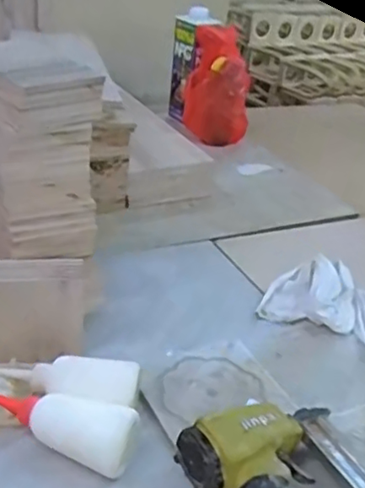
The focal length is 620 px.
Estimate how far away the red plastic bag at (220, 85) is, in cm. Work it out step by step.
Opposite edges: (221, 26), (215, 146)
Physical size ≈ 26.2 cm
Size in the image = √((221 - 215)² + (146 - 26)²) = 120 px
Depth = focal length × physical size / size in the image = 620 × 26.2 / 120 = 135.4 cm
